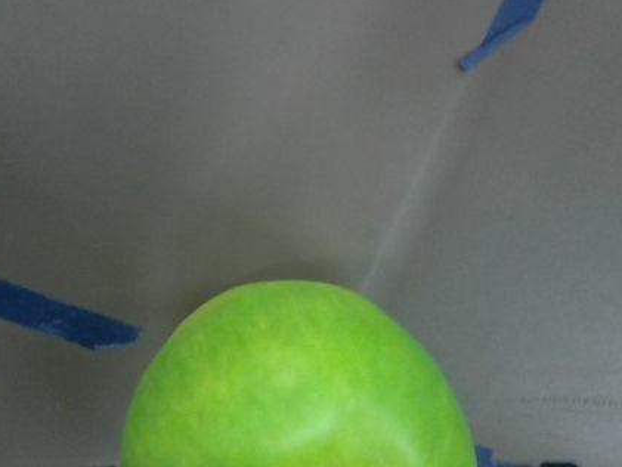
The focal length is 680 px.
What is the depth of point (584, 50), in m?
0.178
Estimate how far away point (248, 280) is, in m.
0.182
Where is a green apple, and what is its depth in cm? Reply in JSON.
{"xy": [299, 451], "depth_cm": 13.4}
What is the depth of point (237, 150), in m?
0.173
